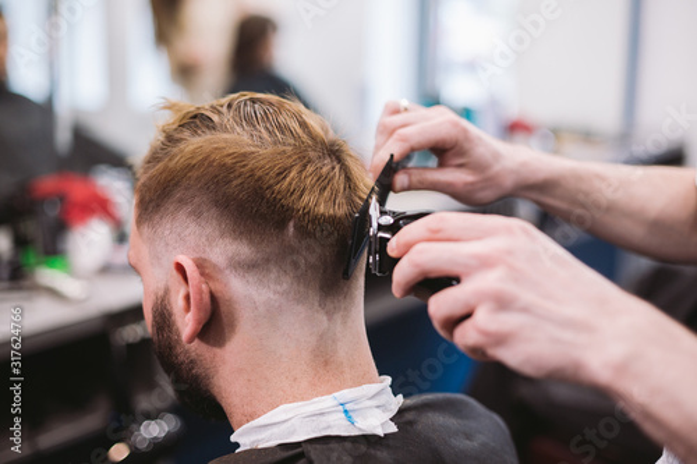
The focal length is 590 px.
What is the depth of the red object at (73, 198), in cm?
206.4
